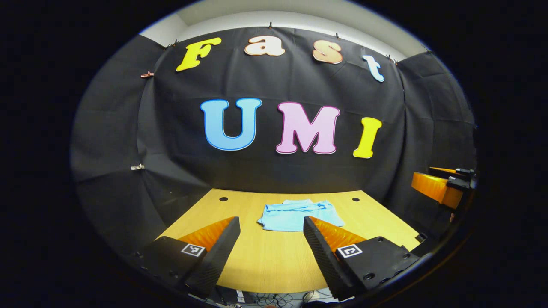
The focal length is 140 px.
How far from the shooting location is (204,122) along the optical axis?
675 millimetres

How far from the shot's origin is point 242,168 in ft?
2.586

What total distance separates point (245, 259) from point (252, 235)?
14.1 cm

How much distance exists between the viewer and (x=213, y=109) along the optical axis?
65.3 centimetres

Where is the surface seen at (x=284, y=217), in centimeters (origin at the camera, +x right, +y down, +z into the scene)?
(5.7, 32.7, 61.1)

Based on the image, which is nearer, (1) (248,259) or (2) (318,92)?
(1) (248,259)

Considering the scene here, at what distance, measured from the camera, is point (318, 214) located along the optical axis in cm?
62.7

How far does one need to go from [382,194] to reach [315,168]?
0.727m

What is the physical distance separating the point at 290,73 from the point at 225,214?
903 millimetres

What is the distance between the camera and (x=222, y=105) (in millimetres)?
647

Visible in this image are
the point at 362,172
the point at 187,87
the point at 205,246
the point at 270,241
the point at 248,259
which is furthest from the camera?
the point at 362,172

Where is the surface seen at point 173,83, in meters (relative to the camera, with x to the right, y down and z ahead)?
(-0.665, -0.570, 0.598)

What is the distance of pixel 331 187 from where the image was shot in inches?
33.20

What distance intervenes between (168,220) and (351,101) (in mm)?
1498

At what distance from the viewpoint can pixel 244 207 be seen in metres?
0.690

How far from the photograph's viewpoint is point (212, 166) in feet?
2.540

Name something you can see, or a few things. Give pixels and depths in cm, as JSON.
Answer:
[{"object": "wooden table", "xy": [269, 261], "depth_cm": 32.6}, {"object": "light blue shirt", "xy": [296, 215], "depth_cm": 62.8}]
